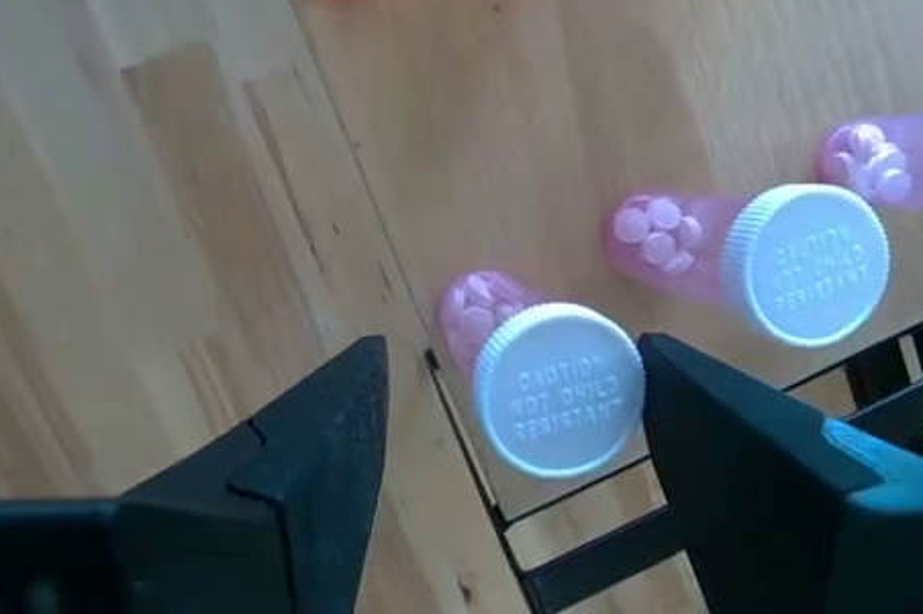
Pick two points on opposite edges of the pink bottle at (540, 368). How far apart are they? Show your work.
Real size: about 2.4 cm
Edges: (474, 396), (625, 333)
Size in the image = sqrt((625 - 474)^2 + (396 - 333)^2) = 164 px
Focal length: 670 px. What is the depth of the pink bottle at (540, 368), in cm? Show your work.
Distance = focal length * real size / size in the image = 670 * 2.4 / 164 = 9.8 cm
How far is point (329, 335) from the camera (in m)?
0.304
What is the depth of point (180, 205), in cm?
28.7
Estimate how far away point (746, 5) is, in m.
0.167
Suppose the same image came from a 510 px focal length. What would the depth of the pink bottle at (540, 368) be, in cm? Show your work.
Distance = focal length * real size / size in the image = 510 * 2.4 / 164 = 7.5 cm
